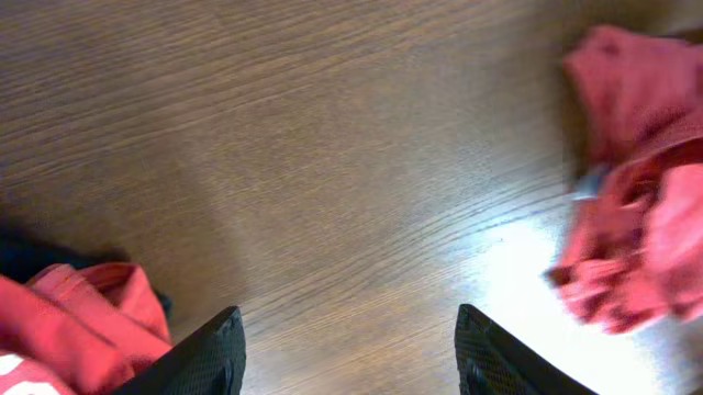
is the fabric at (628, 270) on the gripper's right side yep
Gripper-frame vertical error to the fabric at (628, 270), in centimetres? 13.2 cm down
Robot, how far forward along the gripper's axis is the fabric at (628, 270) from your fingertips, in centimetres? 19.4 cm
